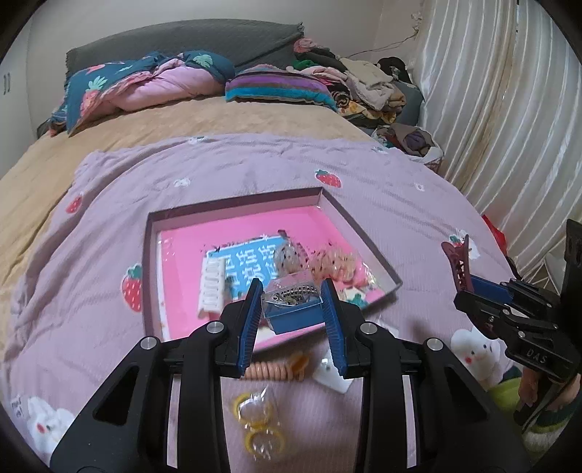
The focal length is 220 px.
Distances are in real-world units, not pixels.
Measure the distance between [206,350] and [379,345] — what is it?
0.197 ft

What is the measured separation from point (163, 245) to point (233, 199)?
0.133 m

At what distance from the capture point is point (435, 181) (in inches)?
23.63

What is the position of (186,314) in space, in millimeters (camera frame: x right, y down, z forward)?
(-121, 97, 230)

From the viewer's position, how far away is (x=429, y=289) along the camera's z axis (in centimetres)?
30.4

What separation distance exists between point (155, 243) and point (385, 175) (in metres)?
0.561

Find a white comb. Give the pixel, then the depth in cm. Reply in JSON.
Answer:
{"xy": [211, 287], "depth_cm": 22.2}

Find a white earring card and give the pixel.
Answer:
[333,373]

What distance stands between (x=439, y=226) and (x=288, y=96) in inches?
38.32

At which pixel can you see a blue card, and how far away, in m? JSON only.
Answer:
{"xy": [251, 262], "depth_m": 0.297}

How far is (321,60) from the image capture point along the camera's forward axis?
1389 millimetres

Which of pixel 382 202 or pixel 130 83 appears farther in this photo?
pixel 130 83

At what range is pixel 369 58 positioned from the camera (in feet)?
5.409

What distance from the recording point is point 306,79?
41.18 inches

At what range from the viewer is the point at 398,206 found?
0.457 m

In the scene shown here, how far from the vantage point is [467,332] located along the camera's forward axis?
0.804 feet

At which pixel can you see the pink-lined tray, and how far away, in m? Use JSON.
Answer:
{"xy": [232, 203], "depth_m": 0.349}

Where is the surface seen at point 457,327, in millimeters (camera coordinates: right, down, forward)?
(259, 148, 254)

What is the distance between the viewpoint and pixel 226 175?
437 mm

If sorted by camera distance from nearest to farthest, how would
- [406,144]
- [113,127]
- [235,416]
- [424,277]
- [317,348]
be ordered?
[235,416] < [317,348] < [424,277] < [113,127] < [406,144]

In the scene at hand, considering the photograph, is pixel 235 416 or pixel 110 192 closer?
pixel 235 416

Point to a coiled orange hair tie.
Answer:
(271, 370)
